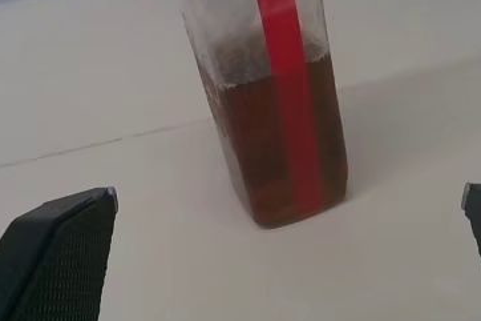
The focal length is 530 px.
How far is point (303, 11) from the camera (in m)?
0.178
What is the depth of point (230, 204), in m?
0.233
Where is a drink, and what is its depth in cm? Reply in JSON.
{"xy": [278, 139], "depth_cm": 19.8}
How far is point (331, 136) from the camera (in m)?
0.204
